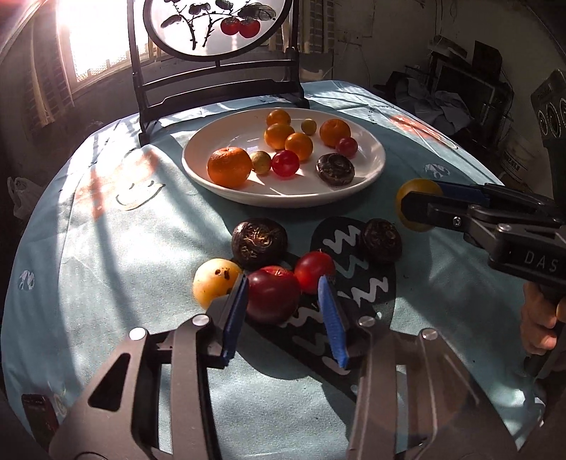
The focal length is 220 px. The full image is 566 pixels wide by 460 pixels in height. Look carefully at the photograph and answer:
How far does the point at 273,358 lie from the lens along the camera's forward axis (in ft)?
0.412

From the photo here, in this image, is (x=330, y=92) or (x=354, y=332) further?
(x=330, y=92)

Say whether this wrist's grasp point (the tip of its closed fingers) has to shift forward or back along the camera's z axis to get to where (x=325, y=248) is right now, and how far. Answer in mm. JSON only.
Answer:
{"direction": "forward", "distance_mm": 55}

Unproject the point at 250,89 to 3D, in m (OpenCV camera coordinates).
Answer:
(-0.072, -0.301, 0.415)

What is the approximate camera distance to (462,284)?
0.151 metres

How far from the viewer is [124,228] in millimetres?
191

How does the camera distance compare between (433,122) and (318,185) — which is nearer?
(318,185)

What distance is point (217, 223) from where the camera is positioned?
20.5cm

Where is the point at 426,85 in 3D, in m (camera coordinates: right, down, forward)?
(1.000, -0.975, 1.039)

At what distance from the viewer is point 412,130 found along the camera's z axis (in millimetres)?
364

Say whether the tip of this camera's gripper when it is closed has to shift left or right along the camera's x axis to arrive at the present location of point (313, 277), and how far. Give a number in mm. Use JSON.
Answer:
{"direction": "right", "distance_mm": 21}

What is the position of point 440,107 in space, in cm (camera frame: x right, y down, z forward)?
(82.5, -61.2, 79.2)

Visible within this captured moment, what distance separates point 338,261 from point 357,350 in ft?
0.373

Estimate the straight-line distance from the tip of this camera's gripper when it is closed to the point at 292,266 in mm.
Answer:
45

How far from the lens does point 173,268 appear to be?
0.547 feet

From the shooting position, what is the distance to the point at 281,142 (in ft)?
0.878

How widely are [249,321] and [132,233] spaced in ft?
0.505

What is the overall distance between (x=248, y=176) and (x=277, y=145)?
7.8cm

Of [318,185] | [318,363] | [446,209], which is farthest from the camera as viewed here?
[318,185]

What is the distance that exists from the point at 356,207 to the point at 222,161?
14.5 cm

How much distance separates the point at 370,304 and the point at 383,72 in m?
1.490

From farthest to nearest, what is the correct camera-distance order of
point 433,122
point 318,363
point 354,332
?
1. point 433,122
2. point 318,363
3. point 354,332

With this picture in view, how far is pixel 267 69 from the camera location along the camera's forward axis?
88.6 centimetres

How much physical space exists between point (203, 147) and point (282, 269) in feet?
0.718

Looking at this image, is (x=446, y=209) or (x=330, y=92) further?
(x=330, y=92)

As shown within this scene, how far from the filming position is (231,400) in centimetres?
10.2

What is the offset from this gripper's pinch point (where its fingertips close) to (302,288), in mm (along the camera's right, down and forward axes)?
(14, 11, 18)
